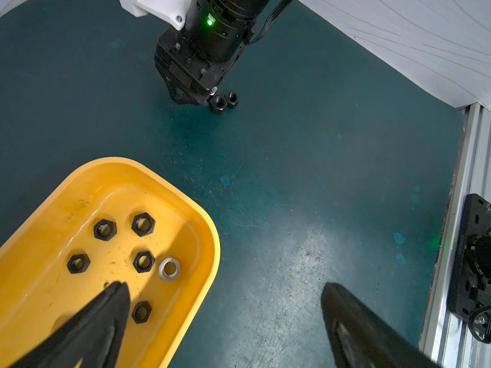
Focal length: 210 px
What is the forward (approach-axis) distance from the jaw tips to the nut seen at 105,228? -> Around 12.7 centimetres to go.
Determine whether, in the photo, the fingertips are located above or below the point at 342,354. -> In the photo, the fingertips are above the point at 342,354.
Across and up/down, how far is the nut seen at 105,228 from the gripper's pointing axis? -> Move 14.0 centimetres to the left and 6.9 centimetres down.
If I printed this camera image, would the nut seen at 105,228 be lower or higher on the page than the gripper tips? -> The nut seen at 105,228 is higher in the camera image.
